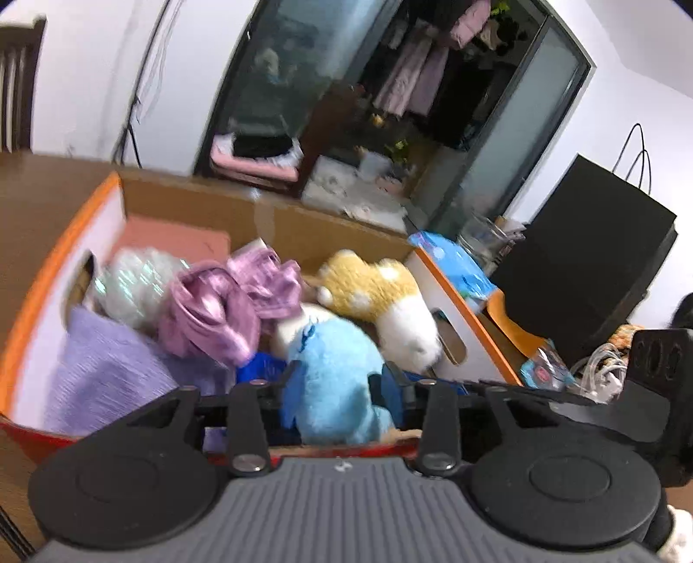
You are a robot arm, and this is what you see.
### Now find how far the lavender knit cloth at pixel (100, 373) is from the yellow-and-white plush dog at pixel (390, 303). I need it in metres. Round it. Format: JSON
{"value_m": 0.24}

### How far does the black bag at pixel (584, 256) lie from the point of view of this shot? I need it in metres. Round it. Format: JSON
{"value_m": 0.42}

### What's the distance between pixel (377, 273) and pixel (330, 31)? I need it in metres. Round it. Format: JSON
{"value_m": 1.74}

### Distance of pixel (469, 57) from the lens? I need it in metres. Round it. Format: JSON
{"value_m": 2.41}

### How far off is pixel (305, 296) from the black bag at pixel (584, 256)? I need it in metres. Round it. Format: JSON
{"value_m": 0.45}

